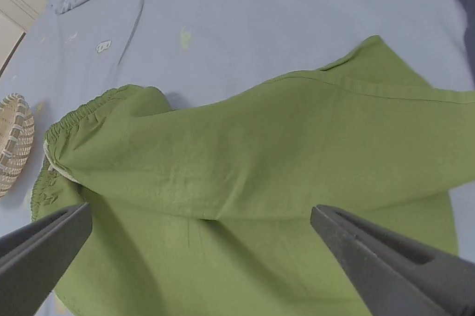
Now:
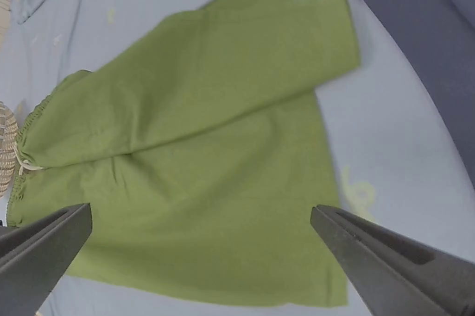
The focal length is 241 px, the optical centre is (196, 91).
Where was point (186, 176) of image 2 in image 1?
[291, 266]
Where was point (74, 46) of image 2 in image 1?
[130, 60]
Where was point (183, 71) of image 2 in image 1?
[311, 143]
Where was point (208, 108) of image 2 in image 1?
[335, 193]
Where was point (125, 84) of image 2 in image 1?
[237, 143]
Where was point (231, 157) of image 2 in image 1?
hidden
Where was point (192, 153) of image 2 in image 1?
[303, 241]
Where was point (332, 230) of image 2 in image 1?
on the gripper
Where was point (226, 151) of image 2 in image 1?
hidden
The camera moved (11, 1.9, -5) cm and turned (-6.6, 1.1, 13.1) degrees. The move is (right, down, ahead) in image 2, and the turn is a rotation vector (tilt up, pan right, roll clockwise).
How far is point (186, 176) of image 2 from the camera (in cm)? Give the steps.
In image 1: (291, 266)
Lens distortion: too large to triangulate
Estimated depth ≈ 22.4 cm
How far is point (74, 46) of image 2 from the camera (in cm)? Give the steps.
In image 1: (130, 60)
Lens distortion: too large to triangulate
Estimated depth ≈ 46.2 cm
